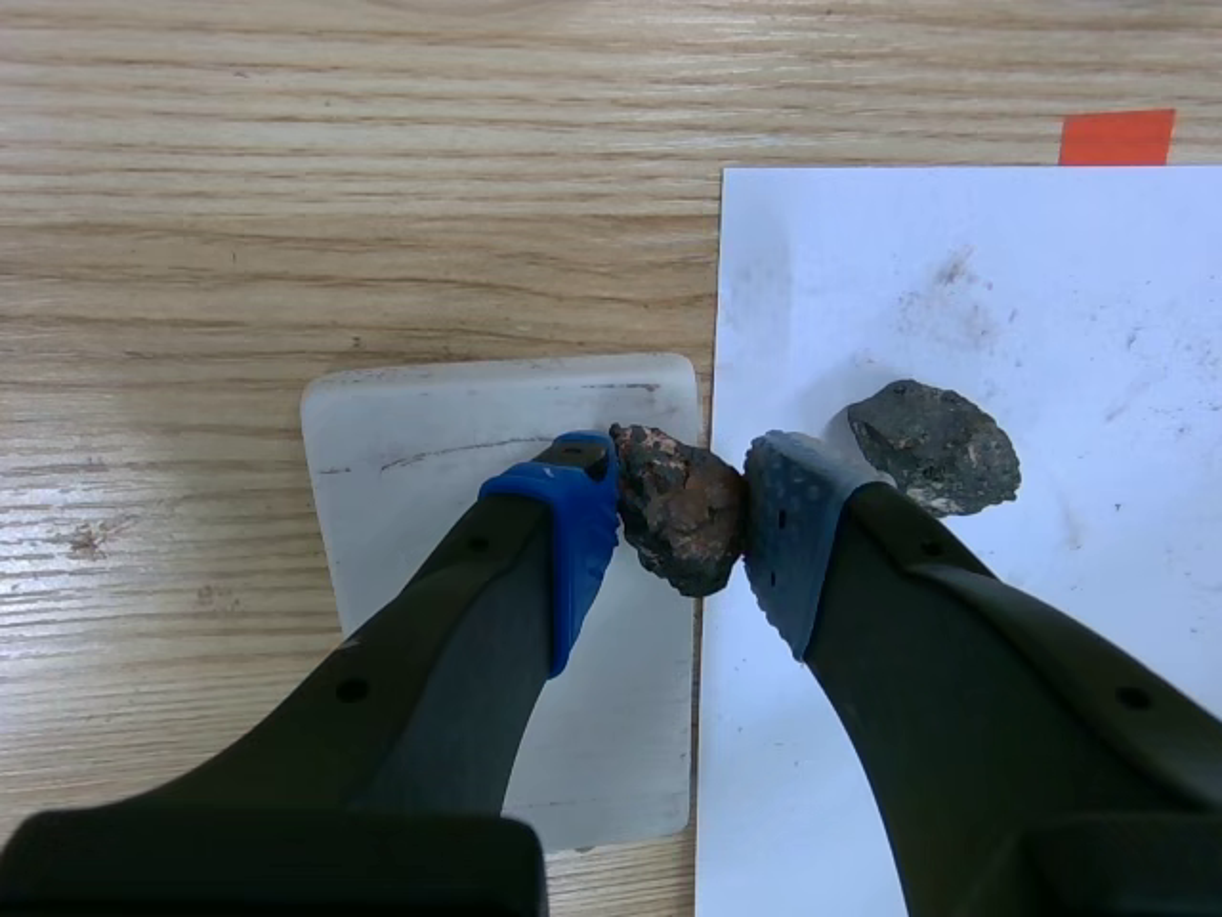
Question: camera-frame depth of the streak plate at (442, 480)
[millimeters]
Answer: 118 mm

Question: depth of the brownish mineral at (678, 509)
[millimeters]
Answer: 128 mm

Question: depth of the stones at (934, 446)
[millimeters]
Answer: 123 mm

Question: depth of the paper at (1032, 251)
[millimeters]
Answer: 131 mm

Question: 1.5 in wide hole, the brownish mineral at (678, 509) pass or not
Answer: yes

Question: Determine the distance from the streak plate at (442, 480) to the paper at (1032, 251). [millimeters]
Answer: 109 mm

